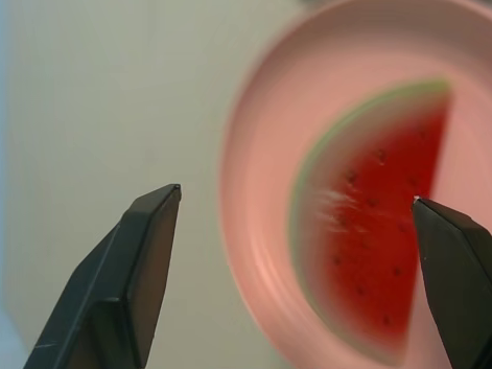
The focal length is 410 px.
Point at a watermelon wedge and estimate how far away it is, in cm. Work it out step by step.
Position in the image: (360, 179)
Opposite edges: (337, 334), (381, 95)
Span in pixels = sqrt((381 - 337)**2 + (334 - 95)**2) = 243 px
Actual span ~ 12.9 cm
Depth = focal length * actual span / span in pixels = 410 * 12.9 / 243 = 21.8 cm
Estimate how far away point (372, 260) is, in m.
0.211
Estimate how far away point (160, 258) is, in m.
0.106
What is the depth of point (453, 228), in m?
0.099
